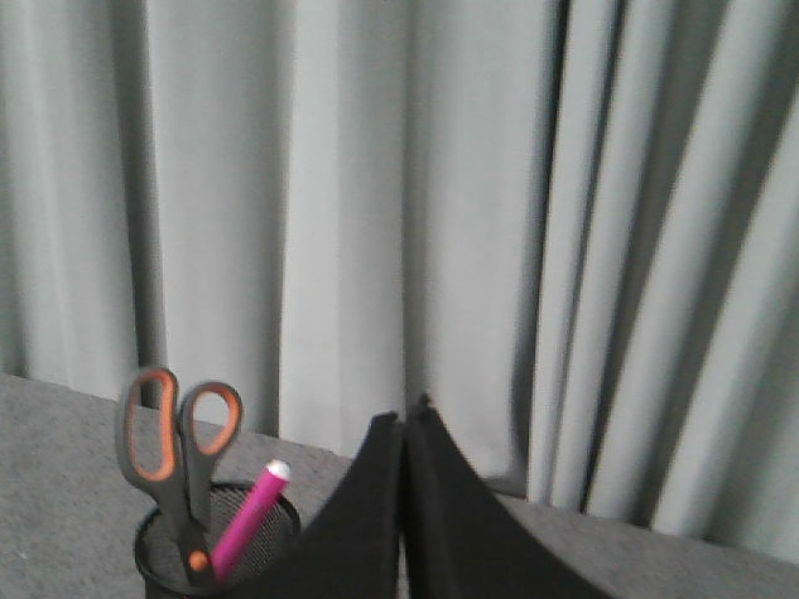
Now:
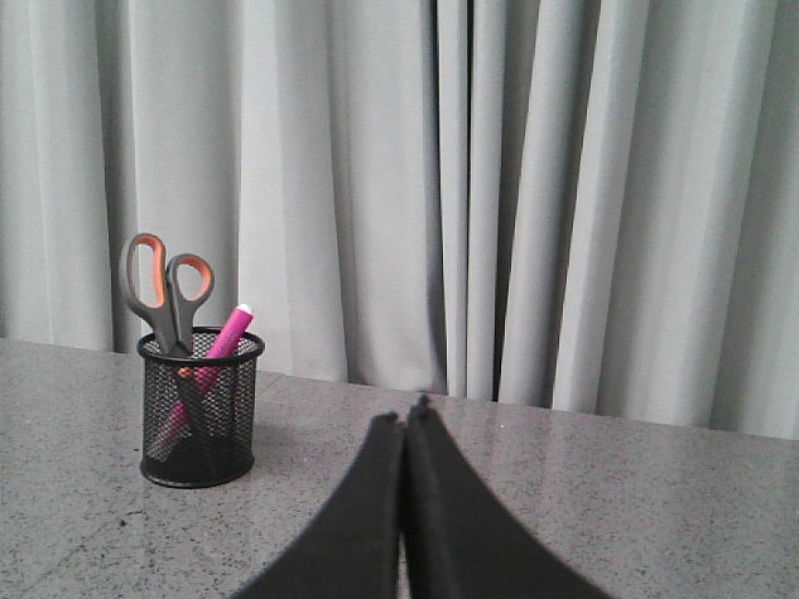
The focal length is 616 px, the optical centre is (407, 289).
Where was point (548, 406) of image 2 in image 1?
[653, 519]
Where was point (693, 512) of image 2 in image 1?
out of view
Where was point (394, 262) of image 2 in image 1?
[470, 330]
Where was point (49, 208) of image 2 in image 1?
[58, 243]
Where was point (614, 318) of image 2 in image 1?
[754, 428]
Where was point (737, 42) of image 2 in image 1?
out of view
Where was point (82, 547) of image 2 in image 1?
out of view
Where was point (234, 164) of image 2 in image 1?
[276, 195]
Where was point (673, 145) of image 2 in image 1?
out of view
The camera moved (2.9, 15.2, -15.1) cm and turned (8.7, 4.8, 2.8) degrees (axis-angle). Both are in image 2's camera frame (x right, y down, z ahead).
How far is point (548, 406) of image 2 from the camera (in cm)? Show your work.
Match in image 1: (653, 519)
Lens distortion: small
Without the rotation = (653, 519) rotated by (-8.7, -4.8, -2.8) degrees = (623, 612)
Parallax in y = 612 − 406 = 206 px
Pixels from centre = 612 − 289 = 323 px
Depth = (focal length × move down − pixels from centre × move ahead) ÷ parallax = (616 × 15.2 − 323 × (-15.1)) ÷ 206 = (9363.2 − (-4877.3)) ÷ 206 = 14240.5 ÷ 206 = 69.1 cm
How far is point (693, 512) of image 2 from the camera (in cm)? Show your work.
Match in image 1: out of view, so can't triangulate
Depth by eye ≈ 46.3 cm
